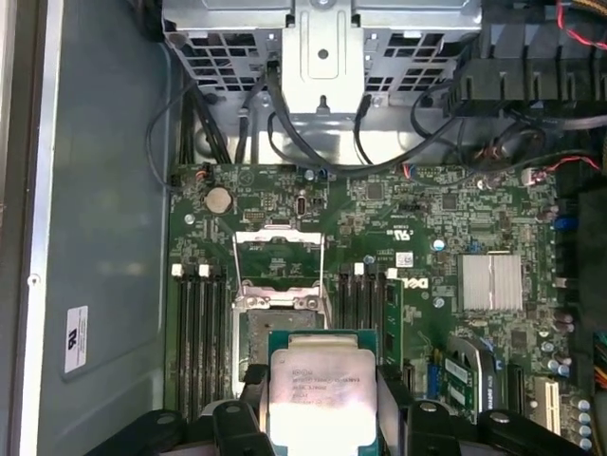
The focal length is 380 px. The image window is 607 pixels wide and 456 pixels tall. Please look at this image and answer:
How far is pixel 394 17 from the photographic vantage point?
22.4cm

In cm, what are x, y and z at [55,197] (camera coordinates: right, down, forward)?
(-10.8, -1.5, 16.4)

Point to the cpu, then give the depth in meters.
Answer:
(322, 400), 0.150 meters

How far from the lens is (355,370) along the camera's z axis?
0.152m

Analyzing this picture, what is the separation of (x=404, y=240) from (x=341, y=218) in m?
0.052

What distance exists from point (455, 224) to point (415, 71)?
0.119 meters

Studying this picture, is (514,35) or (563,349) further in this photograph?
(563,349)

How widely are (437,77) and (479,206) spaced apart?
104 millimetres

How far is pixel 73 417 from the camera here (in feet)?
0.599

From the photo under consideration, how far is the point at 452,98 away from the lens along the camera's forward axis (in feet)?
0.784

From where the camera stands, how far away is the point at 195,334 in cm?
28.7

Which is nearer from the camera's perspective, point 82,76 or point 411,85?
point 82,76

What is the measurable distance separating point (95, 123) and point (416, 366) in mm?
268

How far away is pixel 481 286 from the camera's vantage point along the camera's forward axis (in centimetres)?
27.9

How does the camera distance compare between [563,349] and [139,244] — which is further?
[563,349]

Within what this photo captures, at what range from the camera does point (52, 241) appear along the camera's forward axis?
16.1 cm

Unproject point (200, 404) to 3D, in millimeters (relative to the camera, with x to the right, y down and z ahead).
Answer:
(-77, 131, 285)

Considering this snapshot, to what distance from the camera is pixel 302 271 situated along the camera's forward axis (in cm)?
29.3
